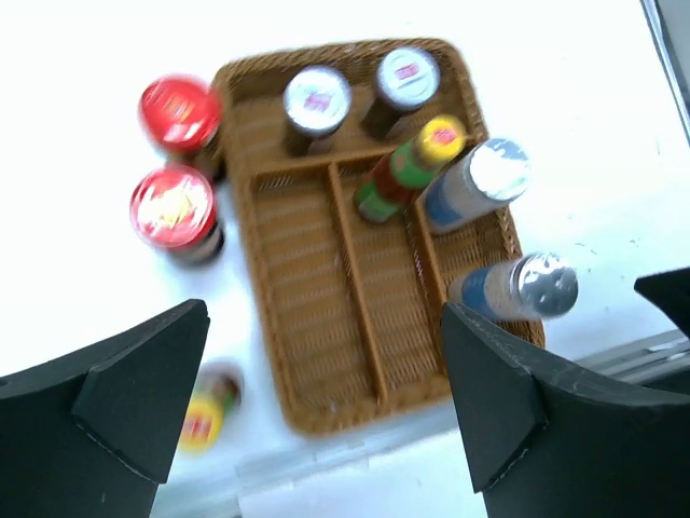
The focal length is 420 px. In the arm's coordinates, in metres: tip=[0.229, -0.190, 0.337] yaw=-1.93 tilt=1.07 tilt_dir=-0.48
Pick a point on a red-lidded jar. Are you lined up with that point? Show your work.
Red-lidded jar: pixel (174, 204)
Going straight down, the gripper lands at: (272, 327)
Gap right in the picture ≈ -0.085 m
Gap up in the picture ≈ 0.093 m
Picture right, in the arm's axes = (cos(yaw), sin(yaw)) = (cos(-1.93), sin(-1.93)) = (-0.352, -0.936)
Picture up, in the arm's axes = (-sin(yaw), cos(yaw)) = (0.936, -0.352)
Move = gap right × picture right + gap up × picture up = -0.085 × (-0.352, -0.936) + 0.093 × (0.936, -0.352) = (0.117, 0.047) m
New position = tip + move = (0.229, -0.190) + (0.117, 0.047) = (0.346, -0.143) m
Distance to move = √(0.117² + 0.047²) = 0.126 m
Lined up (within 0.02 m)? 0.126 ≥ 0.02, so no
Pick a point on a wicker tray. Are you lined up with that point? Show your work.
Wicker tray: pixel (350, 290)
Going straight down, the gripper lands at: (272, 327)
Gap right in the picture ≈ 0.088 m
Gap up in the picture ≈ 0.042 m
Picture right, in the arm's axes = (cos(yaw), sin(yaw)) = (cos(-1.93), sin(-1.93)) = (-0.352, -0.936)
Picture up, in the arm's axes = (-sin(yaw), cos(yaw)) = (0.936, -0.352)
Move = gap right × picture right + gap up × picture up = 0.088 × (-0.352, -0.936) + 0.042 × (0.936, -0.352) = (0.008, -0.097) m
New position = tip + move = (0.229, -0.190) + (0.008, -0.097) = (0.237, -0.287) m
Distance to move = √(0.008² + (-0.097)²) = 0.097 m
Lined up (within 0.02 m)? 0.097 ≥ 0.02, so no
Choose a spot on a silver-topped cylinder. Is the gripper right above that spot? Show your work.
Silver-topped cylinder: pixel (533, 286)
Going straight down, the gripper lands at: (272, 327)
Gap right in the picture ≈ 0.210 m
Gap up in the picture ≈ 0.033 m
Picture right, in the arm's axes = (cos(yaw), sin(yaw)) = (cos(-1.93), sin(-1.93)) = (-0.352, -0.936)
Picture up, in the arm's axes = (-sin(yaw), cos(yaw)) = (0.936, -0.352)
Move = gap right × picture right + gap up × picture up = 0.210 × (-0.352, -0.936) + 0.033 × (0.936, -0.352) = (-0.043, -0.208) m
New position = tip + move = (0.229, -0.190) + (-0.043, -0.208) = (0.186, -0.398) m
Distance to move = √((-0.043)² + (-0.208)²) = 0.212 m
Lined up (within 0.02 m)? 0.212 ≥ 0.02, so no
